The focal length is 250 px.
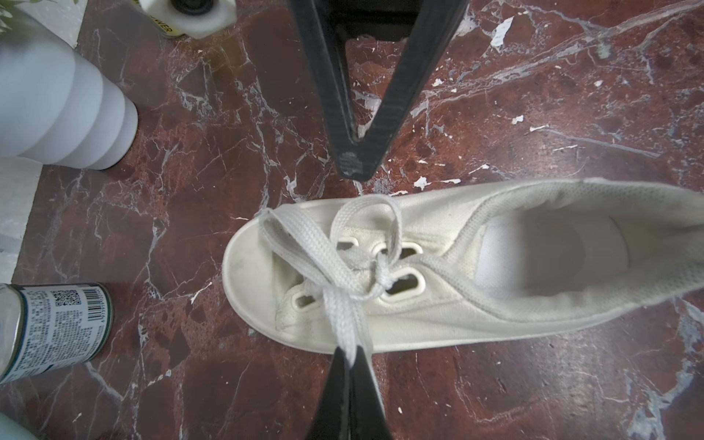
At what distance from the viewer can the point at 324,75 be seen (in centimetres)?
9.3

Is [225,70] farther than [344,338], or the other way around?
[225,70]

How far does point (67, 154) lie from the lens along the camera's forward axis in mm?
248

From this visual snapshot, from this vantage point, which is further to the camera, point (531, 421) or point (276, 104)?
point (276, 104)

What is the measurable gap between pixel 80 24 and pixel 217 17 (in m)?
0.468

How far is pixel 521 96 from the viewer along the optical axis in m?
0.187

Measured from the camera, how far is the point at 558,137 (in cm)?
17.5

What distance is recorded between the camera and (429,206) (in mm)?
122

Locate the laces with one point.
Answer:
(343,320)

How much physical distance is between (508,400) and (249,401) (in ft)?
0.611

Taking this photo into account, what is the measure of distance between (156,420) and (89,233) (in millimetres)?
208

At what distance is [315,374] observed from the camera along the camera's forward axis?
0.614 ft

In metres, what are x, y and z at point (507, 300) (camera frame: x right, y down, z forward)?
(0.062, 0.030, 0.098)

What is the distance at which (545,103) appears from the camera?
18.1 cm

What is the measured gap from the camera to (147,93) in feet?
0.994

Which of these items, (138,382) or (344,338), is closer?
(344,338)

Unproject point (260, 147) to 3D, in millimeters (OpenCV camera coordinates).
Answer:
(-88, -65, 242)

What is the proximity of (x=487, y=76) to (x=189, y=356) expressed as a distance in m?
0.335
